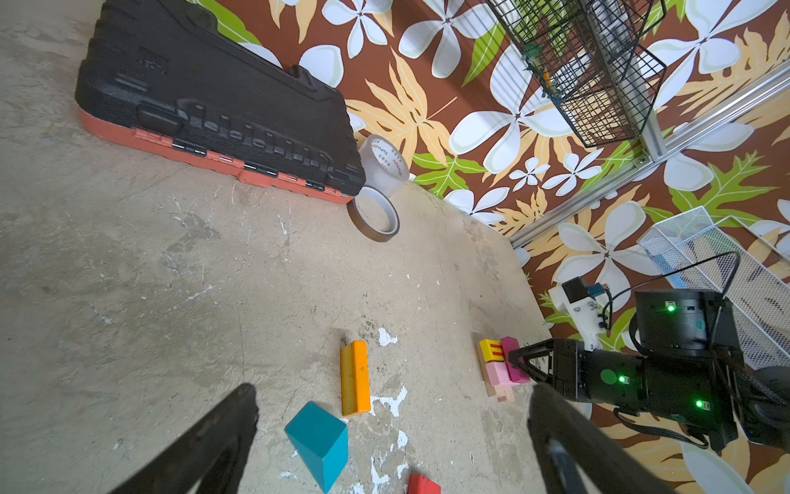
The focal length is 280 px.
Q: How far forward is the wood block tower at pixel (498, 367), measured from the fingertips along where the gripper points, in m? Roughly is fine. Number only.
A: 0.23
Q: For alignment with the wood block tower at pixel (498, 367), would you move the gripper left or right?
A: right
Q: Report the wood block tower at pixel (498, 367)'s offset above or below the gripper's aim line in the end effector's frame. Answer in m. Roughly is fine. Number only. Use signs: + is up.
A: -0.25
